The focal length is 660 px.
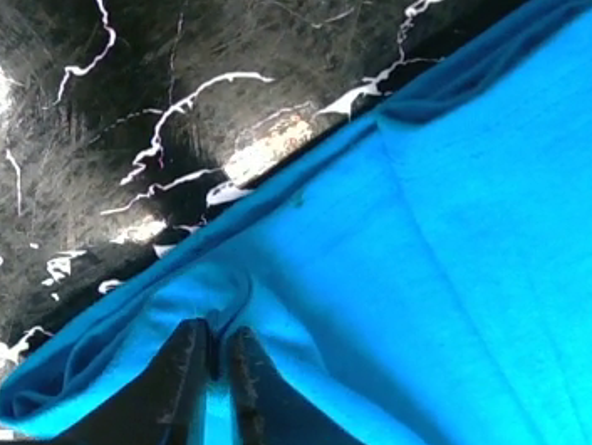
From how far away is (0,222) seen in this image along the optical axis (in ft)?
0.47

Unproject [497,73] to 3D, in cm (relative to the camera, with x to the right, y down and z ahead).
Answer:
(4.1, -3.1, 14.1)

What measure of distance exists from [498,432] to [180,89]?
0.631 ft

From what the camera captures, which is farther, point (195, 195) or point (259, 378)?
point (195, 195)

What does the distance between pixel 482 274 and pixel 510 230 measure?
16 millimetres

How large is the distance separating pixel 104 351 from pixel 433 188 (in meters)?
0.09

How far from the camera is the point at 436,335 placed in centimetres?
20.5

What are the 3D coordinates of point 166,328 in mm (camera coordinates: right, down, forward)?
(-31, 26, 155)

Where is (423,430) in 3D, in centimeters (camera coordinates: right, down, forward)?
(4.7, 7.7, 24.3)

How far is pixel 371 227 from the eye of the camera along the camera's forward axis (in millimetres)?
168

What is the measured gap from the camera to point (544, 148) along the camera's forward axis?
160 millimetres

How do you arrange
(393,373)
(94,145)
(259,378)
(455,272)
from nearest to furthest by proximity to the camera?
(259,378) → (94,145) → (455,272) → (393,373)

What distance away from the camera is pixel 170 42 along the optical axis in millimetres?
128

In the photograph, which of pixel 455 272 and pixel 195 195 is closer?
pixel 195 195

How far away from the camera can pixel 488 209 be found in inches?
6.76

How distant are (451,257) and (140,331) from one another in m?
0.09

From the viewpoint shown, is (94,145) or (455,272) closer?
(94,145)

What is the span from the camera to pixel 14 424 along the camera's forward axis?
167 millimetres

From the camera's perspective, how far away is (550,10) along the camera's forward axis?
0.466 feet

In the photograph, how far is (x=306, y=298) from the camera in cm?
17.8

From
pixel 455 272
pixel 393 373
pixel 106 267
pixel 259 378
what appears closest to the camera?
pixel 259 378

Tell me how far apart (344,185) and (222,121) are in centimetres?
3.3

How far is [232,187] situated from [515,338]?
0.12 meters
